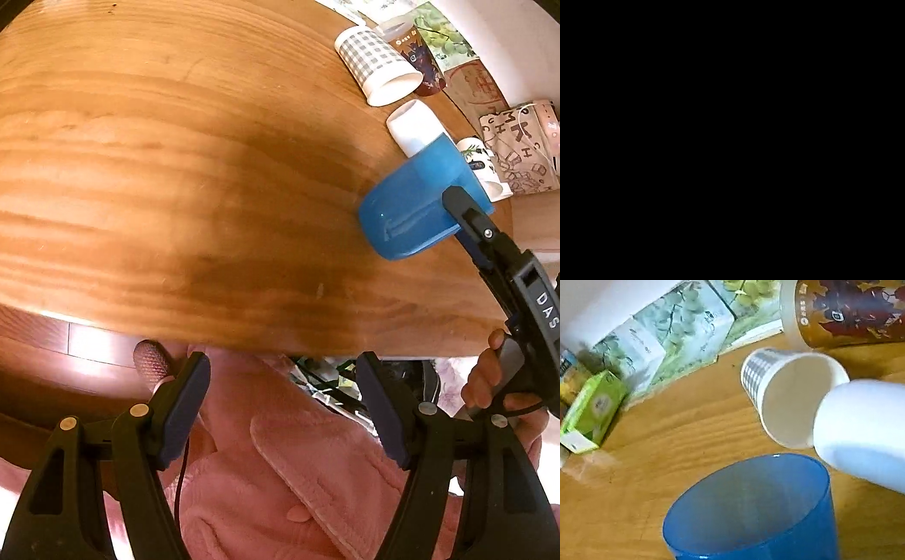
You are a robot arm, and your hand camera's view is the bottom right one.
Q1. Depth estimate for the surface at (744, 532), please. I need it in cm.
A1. I'd say 9.1 cm.

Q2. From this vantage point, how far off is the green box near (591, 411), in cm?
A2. Maybe 49.2 cm.

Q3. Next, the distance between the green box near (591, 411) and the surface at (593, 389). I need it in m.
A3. 0.038 m or so.

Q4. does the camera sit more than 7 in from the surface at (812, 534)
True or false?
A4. False

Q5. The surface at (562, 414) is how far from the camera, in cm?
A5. Roughly 57.3 cm from the viewpoint.

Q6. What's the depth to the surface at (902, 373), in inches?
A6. It's 9.1 in away.

